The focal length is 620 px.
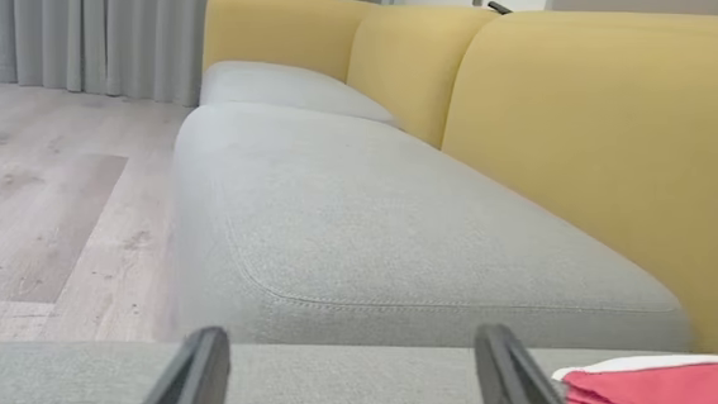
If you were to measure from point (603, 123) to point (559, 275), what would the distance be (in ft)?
1.403

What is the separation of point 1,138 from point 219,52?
96.5cm

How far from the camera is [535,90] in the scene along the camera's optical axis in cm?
126.6

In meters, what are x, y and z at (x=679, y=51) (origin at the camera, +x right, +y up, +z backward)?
(0.454, 0.211, -0.919)

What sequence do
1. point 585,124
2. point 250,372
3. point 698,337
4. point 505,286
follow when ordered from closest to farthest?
point 250,372, point 505,286, point 698,337, point 585,124

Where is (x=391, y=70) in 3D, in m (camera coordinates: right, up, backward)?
(0.108, 0.429, -2.141)

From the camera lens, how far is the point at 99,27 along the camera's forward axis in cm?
331.4

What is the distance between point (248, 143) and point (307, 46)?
1.793 meters

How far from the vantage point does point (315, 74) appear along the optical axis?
2.588 metres

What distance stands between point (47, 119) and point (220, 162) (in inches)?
77.51

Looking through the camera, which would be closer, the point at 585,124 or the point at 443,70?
the point at 585,124

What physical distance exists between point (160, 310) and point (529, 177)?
0.760 m

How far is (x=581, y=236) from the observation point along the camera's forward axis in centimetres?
86.6

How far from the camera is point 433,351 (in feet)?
1.411

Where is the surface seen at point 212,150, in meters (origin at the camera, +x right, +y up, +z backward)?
(-0.248, 0.086, -1.069)

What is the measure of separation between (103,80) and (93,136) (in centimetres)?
104.3

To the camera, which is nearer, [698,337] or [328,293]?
[328,293]

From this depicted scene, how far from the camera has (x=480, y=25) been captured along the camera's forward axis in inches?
65.54

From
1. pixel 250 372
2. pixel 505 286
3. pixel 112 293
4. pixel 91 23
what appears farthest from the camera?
pixel 91 23

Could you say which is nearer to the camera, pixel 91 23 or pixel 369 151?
pixel 369 151

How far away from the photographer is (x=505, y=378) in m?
0.089

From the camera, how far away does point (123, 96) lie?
3426 mm

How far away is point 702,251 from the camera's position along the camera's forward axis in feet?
2.560
